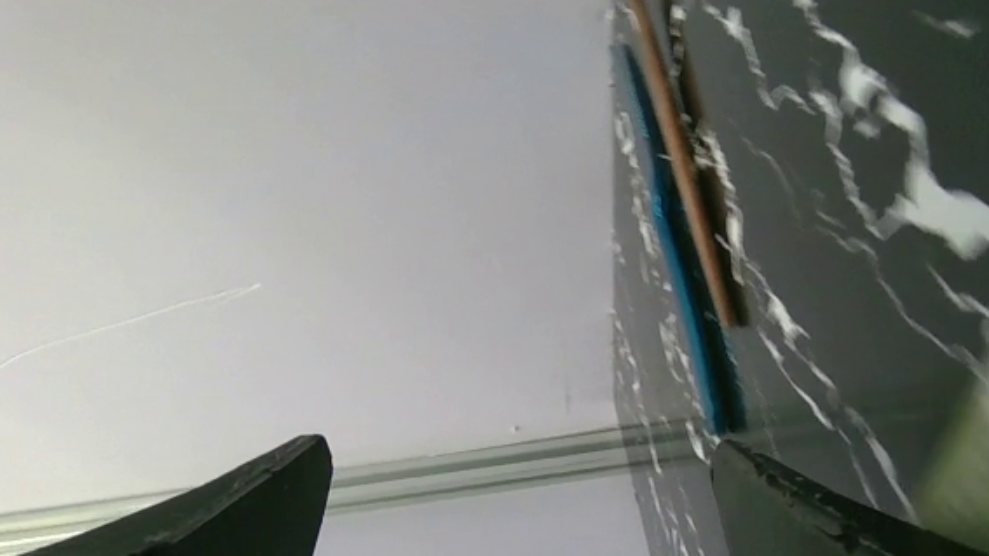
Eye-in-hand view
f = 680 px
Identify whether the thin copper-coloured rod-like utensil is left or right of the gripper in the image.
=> right
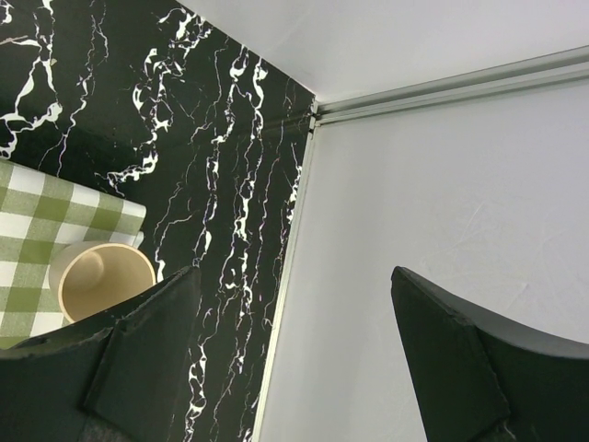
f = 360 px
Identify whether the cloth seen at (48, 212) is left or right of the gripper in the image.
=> left
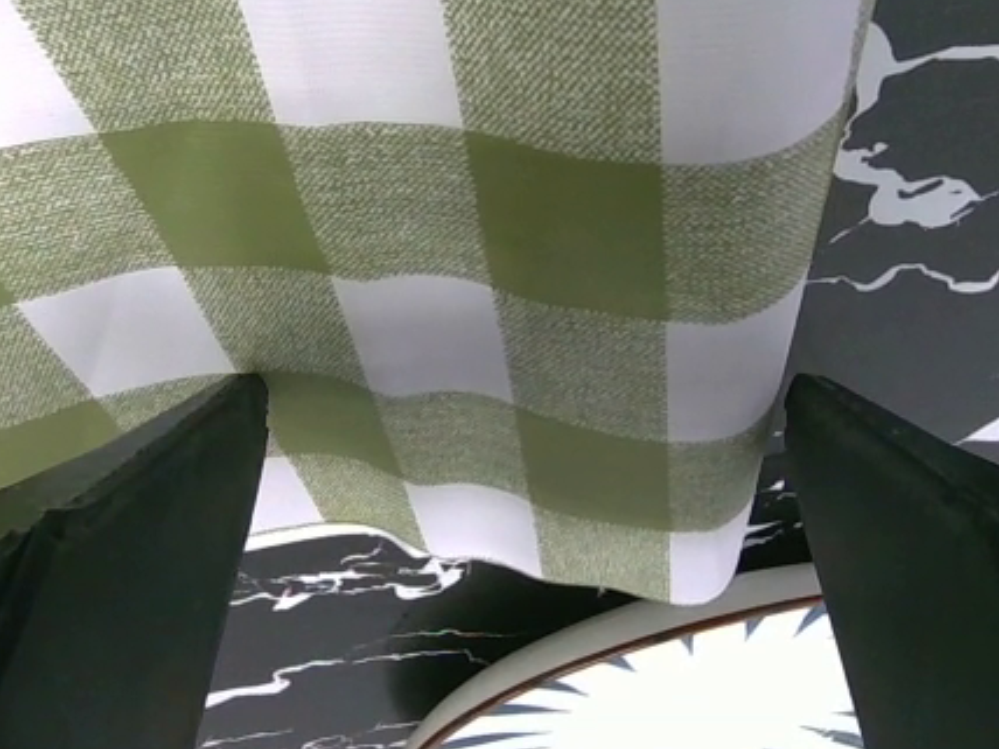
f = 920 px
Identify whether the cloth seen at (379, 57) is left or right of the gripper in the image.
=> left
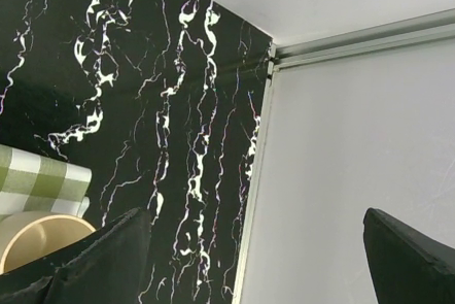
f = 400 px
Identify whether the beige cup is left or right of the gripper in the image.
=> left
